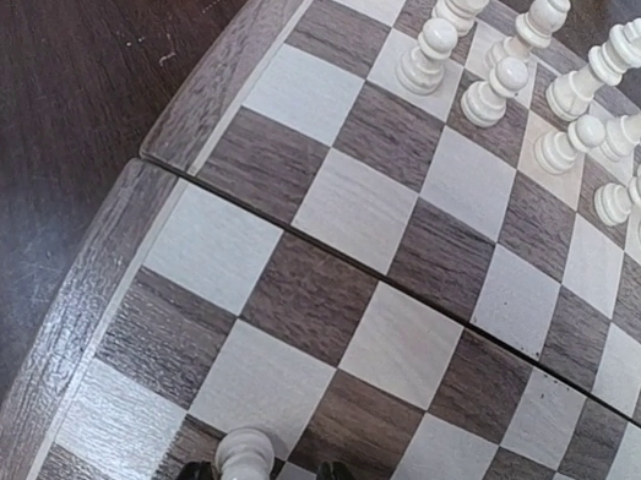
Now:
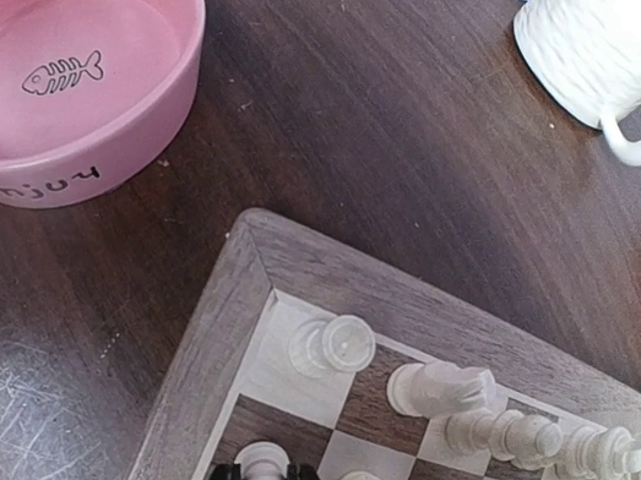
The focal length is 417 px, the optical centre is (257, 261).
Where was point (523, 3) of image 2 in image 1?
out of view
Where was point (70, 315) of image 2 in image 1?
out of view
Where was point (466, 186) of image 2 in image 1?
out of view
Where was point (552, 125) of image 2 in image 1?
out of view
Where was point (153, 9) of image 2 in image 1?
out of view
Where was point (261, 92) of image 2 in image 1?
out of view
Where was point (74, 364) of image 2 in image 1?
[179, 16]
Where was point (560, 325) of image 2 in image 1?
hidden
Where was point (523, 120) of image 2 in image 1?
out of view
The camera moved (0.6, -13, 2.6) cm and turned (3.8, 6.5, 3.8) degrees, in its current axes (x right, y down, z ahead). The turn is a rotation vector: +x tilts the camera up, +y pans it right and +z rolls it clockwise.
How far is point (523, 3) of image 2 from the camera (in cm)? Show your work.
Same point in image 1: out of view, so can't triangulate
Estimated depth ≈ 22.8 cm
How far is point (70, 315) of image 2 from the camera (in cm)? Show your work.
Same point in image 1: out of view, so can't triangulate
Estimated depth ≈ 13.9 cm
